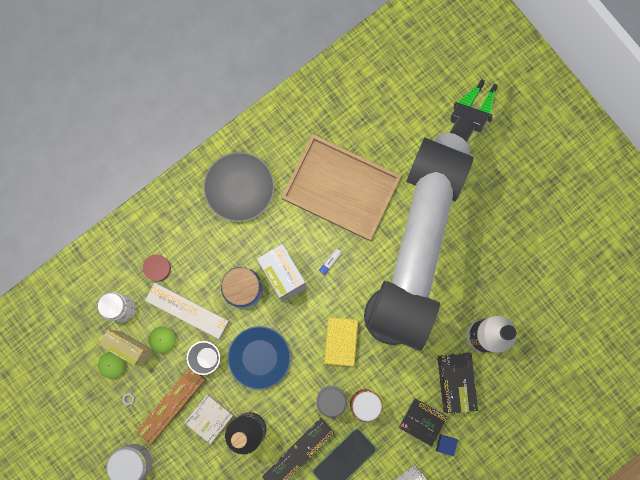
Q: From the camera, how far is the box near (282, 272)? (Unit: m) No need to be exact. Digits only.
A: 2.1
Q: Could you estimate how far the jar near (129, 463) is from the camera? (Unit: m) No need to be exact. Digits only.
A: 2.1
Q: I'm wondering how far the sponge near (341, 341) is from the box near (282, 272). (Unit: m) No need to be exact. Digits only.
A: 0.2
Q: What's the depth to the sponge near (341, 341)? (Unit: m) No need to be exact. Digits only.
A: 2.2
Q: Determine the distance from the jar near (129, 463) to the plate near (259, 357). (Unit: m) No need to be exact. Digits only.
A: 0.4
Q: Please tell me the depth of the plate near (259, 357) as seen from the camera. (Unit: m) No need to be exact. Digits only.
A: 2.2
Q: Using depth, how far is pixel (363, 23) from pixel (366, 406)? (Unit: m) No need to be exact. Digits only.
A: 0.9
